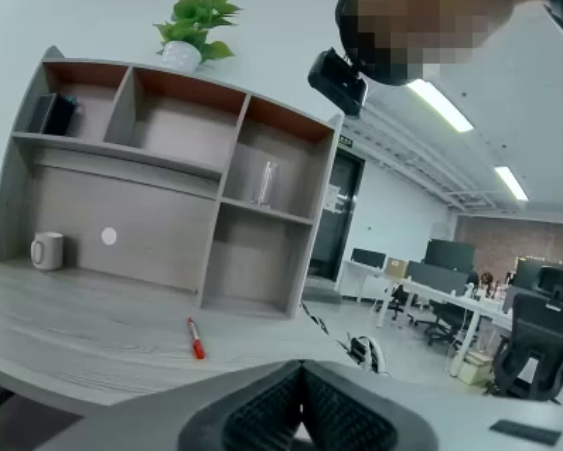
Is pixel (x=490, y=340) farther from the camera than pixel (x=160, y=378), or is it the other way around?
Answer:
Pixel (x=490, y=340).
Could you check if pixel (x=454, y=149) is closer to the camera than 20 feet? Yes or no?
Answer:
Yes.
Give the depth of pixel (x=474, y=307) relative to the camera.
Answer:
About 4.6 feet.
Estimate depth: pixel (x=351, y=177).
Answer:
About 12.7 feet.
